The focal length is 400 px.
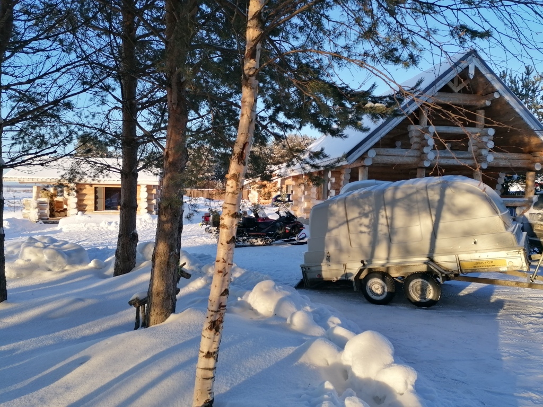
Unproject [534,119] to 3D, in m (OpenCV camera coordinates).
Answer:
(9.82, -3.14, 14.84)

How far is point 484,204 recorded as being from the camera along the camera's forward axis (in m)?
7.21

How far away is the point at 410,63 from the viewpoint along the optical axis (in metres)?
3.94

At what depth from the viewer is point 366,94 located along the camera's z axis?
15.6ft

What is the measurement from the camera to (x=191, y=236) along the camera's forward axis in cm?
1855

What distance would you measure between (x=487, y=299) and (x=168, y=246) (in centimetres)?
665

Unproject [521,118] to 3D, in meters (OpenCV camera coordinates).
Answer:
(9.31, -3.17, 14.81)

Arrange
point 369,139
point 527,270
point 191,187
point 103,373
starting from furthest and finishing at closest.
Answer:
1. point 369,139
2. point 527,270
3. point 191,187
4. point 103,373

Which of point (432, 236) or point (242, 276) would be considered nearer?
point (432, 236)

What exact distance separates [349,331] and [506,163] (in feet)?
47.3

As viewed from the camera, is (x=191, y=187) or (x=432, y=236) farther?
(x=432, y=236)

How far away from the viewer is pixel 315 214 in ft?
30.1

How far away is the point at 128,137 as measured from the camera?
7.79 m

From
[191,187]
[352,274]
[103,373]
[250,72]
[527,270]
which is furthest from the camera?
[352,274]

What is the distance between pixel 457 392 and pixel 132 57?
6761mm

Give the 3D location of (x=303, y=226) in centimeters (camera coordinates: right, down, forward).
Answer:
(133, 97, 1670)

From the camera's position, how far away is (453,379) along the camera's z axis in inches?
172

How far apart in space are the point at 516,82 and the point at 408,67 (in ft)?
74.4

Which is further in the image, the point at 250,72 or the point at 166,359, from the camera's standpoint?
the point at 166,359

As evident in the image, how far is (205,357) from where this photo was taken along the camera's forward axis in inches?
116

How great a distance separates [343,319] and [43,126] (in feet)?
21.1

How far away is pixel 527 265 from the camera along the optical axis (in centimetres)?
680

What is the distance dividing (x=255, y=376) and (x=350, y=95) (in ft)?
11.0
